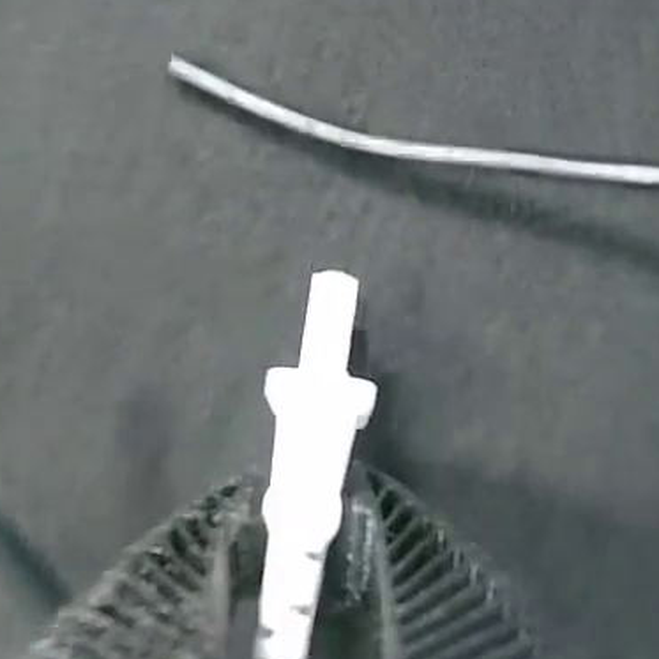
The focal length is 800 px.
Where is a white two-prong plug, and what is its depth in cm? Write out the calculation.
Position in the image: (308, 440)
Endpoints: (310, 645), (325, 271)
Apparent size = √((325 − 310)² + (645 − 271)²) = 374 px
Actual size ≈ 5.6 cm
Distance from the camera = focal length × actual size / apparent size = 800 × 5.6 / 374 = 12.0 cm
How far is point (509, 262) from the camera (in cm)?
12.9
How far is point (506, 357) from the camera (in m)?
0.127
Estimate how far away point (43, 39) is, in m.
0.138
